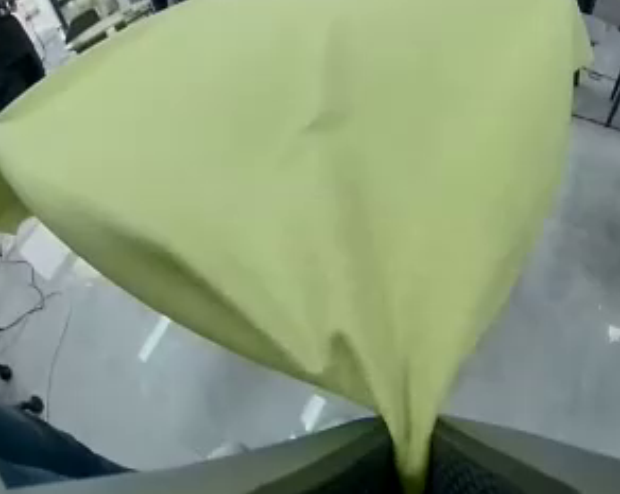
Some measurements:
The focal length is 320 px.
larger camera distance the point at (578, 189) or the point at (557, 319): The point at (578, 189).
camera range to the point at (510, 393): 0.86 metres.
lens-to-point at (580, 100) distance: 1.58 metres.
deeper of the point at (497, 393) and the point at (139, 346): The point at (139, 346).
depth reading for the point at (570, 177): 1.27 metres.
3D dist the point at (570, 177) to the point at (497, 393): 1.17 metres.
